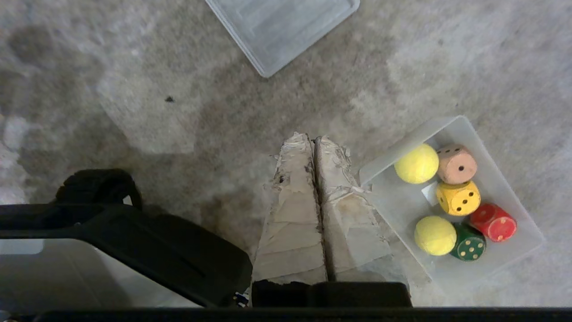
Comparing the dice near (458, 198) with the surface at (18, 162), the nearer to the camera is the dice near (458, 198).
The box near (501, 260) appears at a camera distance of 46 centimeters.
From the look of it, the balls near (417, 164) are 42 centimeters from the camera.
The surface at (548, 24) has a depth from the camera of 42 centimeters.
The distance from the dice near (458, 198) to the box near (501, 260) is 13 centimeters.
